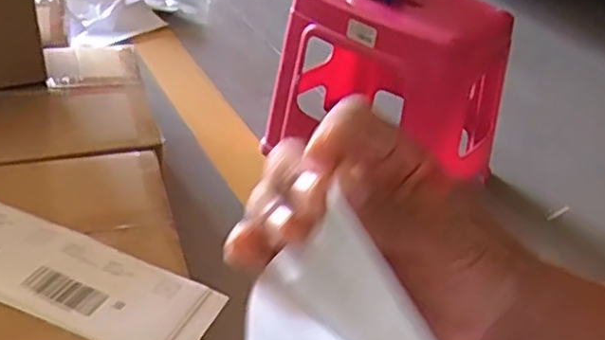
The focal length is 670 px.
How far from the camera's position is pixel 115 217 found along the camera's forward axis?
0.76 metres

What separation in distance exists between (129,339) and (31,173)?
25.9 centimetres

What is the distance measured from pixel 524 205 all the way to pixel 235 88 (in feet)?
1.86

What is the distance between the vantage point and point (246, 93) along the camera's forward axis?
49.09 inches

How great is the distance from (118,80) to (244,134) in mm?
282

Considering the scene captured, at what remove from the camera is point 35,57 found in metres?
0.90

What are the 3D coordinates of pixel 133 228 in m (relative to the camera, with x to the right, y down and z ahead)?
(-0.185, 0.065, 0.753)

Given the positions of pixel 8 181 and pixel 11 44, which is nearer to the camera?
pixel 8 181

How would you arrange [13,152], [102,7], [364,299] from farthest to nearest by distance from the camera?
[102,7] → [13,152] → [364,299]

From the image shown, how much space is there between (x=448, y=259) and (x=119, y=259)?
511 mm

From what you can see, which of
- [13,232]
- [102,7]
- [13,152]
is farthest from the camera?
[102,7]

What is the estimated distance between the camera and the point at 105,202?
30.37 inches

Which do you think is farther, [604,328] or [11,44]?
[11,44]

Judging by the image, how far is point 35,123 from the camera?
90.2 cm

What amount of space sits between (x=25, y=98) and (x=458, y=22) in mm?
623

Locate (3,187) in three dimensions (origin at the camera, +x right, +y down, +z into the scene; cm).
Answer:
(-32.2, 1.9, 75.5)

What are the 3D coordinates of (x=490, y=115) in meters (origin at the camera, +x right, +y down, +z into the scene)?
(0.307, -0.090, 1.066)

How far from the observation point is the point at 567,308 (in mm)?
283

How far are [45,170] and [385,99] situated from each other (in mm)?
640

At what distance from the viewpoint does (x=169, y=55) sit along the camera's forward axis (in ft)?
4.51

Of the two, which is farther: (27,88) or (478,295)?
(27,88)

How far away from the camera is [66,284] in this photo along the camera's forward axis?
65.3cm

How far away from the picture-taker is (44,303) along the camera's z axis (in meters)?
0.63
